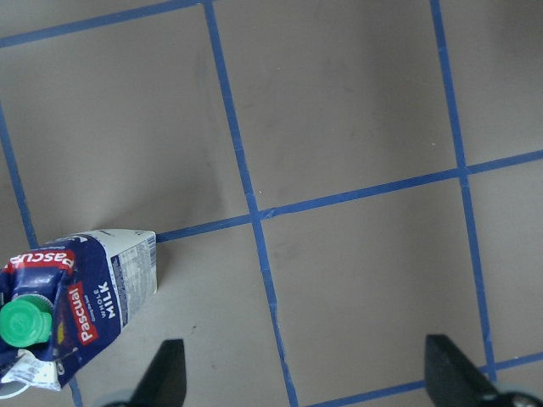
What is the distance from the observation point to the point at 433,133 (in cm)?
43.3

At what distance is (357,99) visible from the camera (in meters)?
0.426

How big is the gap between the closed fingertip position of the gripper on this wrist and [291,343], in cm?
31.2

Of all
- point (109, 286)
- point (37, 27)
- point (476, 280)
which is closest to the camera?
point (109, 286)

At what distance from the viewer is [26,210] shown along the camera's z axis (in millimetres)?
427

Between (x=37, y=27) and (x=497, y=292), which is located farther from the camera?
(x=497, y=292)

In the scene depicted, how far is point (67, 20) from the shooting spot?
1.334ft

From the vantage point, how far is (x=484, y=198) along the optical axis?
0.443 meters

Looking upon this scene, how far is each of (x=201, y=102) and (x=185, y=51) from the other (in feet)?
0.180

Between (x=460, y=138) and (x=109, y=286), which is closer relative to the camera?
(x=109, y=286)

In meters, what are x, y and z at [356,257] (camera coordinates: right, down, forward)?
(0.091, 0.064, 0.445)

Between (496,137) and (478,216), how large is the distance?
0.090m

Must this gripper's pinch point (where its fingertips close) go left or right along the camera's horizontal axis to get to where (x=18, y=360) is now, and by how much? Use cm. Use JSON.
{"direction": "left", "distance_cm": 17.7}

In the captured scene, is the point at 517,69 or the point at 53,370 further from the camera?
the point at 517,69

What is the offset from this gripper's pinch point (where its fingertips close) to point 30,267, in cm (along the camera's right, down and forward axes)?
(-18.0, -1.4, 10.9)

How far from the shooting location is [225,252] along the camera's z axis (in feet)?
1.442

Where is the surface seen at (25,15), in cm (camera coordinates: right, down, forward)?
(-26.2, -19.3, 40.5)

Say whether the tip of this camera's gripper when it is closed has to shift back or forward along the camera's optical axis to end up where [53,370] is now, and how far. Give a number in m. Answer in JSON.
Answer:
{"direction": "forward", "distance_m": 0.084}

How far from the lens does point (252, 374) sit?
0.456m

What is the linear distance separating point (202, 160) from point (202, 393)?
0.886 feet

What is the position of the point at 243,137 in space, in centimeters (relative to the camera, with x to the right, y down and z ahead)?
(-3.6, -6.9, 42.6)

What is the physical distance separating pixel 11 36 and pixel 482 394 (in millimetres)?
502

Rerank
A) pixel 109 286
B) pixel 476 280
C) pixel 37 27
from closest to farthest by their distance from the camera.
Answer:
pixel 109 286, pixel 37 27, pixel 476 280

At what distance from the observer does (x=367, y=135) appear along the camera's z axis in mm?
430

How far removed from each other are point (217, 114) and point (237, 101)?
0.026m

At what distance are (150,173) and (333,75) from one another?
224 millimetres

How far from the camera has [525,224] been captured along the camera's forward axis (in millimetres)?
447
